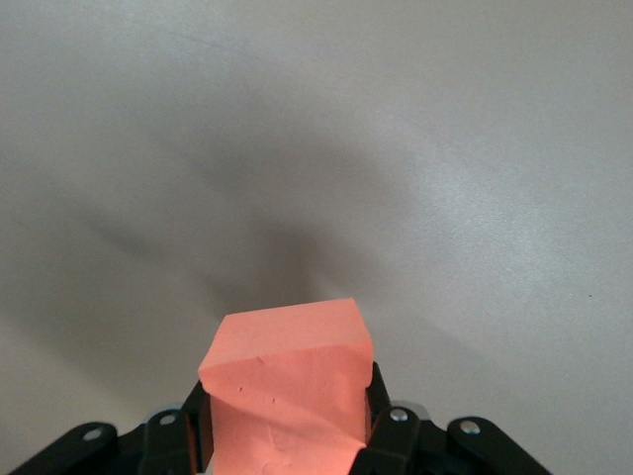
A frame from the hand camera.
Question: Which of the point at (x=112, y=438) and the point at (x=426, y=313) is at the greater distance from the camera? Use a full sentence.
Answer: Of the point at (x=112, y=438) and the point at (x=426, y=313), the one farther from the camera is the point at (x=426, y=313).

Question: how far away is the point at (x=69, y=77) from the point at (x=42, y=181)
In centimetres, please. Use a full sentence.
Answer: The real-world distance between the point at (x=42, y=181) and the point at (x=69, y=77) is approximately 7.8 cm.

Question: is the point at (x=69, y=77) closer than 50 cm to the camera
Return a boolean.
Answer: True

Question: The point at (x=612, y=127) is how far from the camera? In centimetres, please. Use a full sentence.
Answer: Seen from the camera, the point at (x=612, y=127) lies at a depth of 22.3 cm.

